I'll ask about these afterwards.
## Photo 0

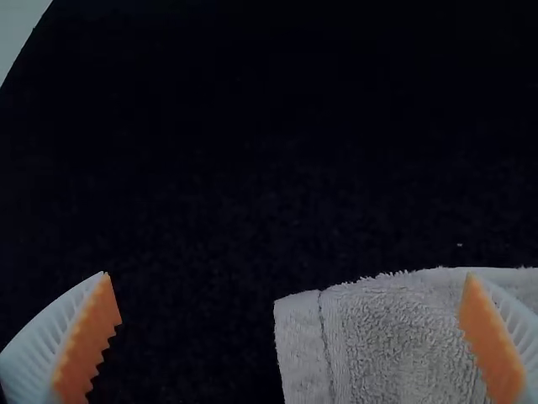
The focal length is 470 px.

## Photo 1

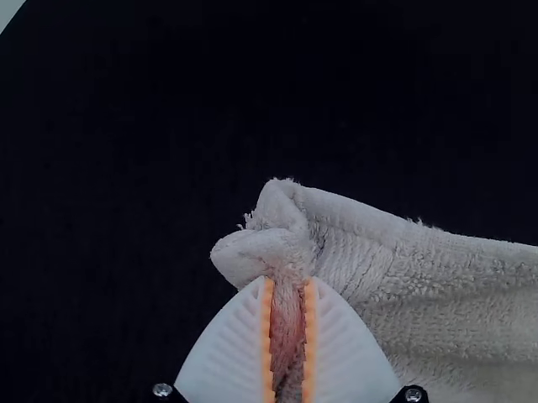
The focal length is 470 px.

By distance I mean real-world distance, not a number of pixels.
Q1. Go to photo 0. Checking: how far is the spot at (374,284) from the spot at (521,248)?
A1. 77 mm

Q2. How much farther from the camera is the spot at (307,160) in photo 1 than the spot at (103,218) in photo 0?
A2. 60 mm

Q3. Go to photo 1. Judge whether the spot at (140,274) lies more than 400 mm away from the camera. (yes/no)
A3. no

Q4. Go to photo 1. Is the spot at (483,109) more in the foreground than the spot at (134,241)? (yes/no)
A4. no

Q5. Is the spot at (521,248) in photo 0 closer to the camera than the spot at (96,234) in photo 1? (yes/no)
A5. yes

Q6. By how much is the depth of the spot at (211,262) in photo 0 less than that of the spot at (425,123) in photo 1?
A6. 100 mm

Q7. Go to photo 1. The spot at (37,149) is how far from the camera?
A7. 274 mm

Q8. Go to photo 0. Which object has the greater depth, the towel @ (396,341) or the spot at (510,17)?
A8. the spot at (510,17)

